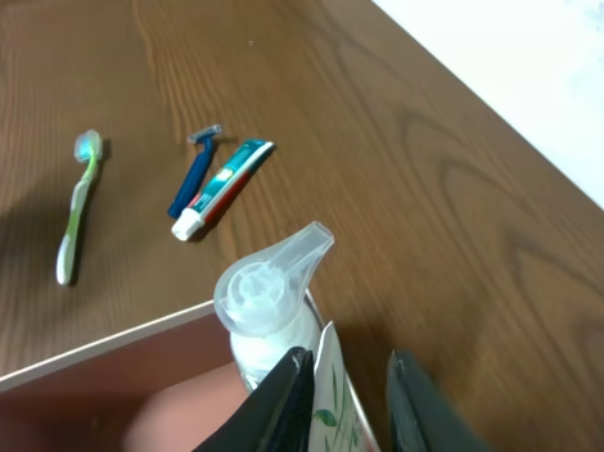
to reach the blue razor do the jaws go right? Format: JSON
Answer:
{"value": false}
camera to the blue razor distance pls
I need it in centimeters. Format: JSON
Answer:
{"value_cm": 45.6}
